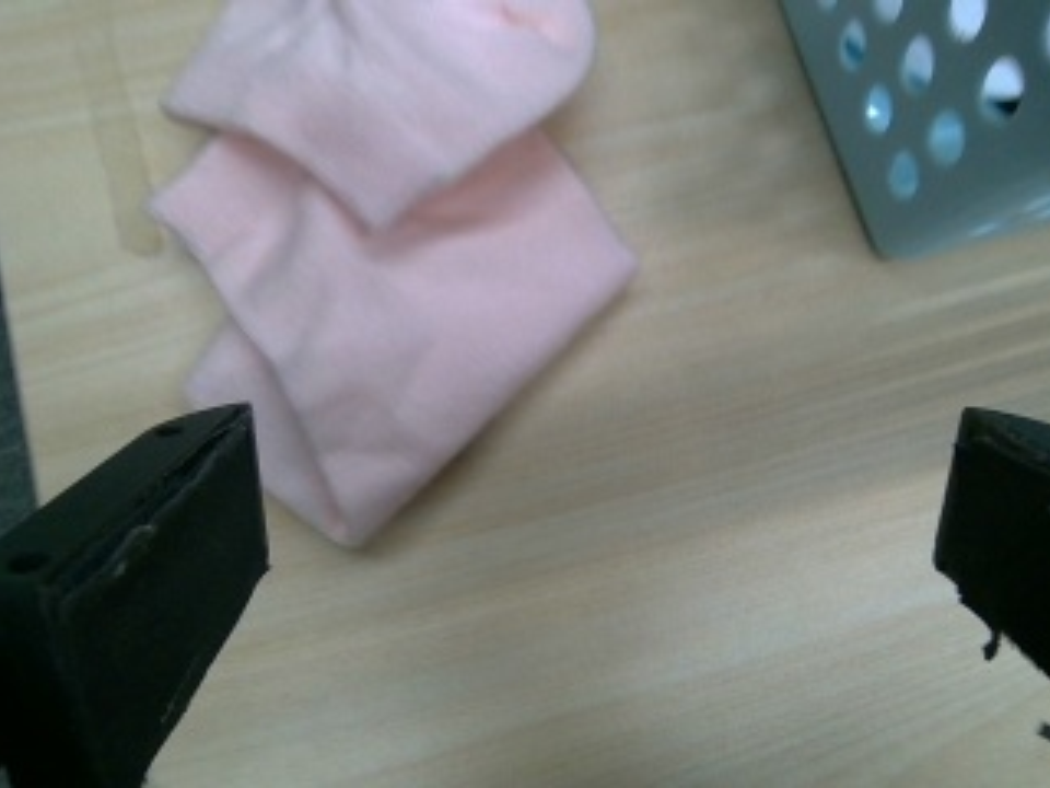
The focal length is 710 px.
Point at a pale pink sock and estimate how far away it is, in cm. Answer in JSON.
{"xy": [388, 90], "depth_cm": 13.9}
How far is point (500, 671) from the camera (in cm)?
15.1
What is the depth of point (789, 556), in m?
0.157
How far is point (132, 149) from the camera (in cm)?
16.5
